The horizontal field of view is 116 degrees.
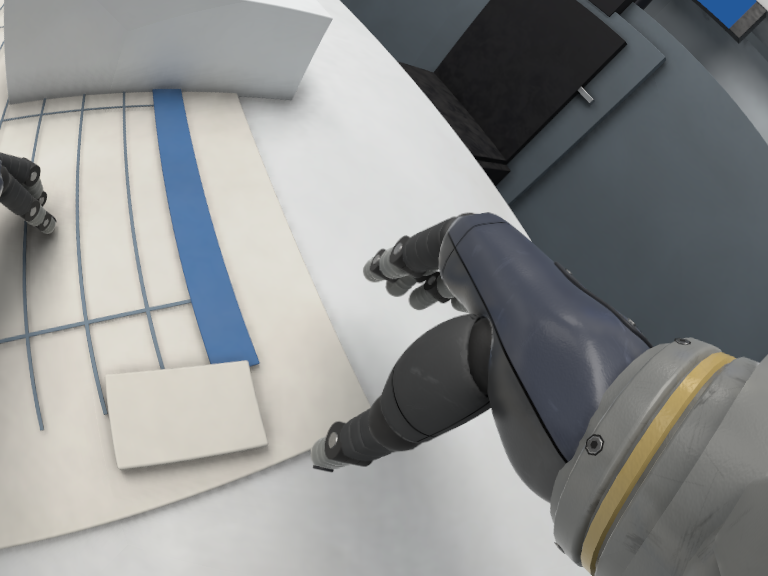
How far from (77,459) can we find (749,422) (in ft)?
0.928

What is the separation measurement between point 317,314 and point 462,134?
104.5 cm

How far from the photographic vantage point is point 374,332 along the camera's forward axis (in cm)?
33.5

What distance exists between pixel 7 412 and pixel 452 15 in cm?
172.8

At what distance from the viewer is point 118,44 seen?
257mm

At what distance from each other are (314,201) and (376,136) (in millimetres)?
189

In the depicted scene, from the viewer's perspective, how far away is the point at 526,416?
0.073 m

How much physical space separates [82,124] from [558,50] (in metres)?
1.285

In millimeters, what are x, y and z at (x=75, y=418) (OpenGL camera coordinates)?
(-192, -81, -171)

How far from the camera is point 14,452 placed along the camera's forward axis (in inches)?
5.35

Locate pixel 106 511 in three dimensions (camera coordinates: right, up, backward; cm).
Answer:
(-16.5, -13.3, -15.5)

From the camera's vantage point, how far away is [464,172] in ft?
1.924

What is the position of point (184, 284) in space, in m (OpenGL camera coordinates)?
(-0.150, 0.003, -0.258)

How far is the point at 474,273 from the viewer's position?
111 mm

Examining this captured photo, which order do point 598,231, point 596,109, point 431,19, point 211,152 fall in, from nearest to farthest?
point 211,152 < point 596,109 < point 598,231 < point 431,19

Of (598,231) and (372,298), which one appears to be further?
(598,231)

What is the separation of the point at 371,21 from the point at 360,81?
1.447m

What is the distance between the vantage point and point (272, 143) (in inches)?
15.47

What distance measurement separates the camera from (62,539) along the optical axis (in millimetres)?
132

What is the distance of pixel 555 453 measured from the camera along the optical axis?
0.216 feet

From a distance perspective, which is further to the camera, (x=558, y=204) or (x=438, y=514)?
(x=558, y=204)

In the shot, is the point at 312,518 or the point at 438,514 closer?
the point at 312,518

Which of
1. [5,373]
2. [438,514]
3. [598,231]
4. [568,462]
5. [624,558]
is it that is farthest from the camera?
[598,231]
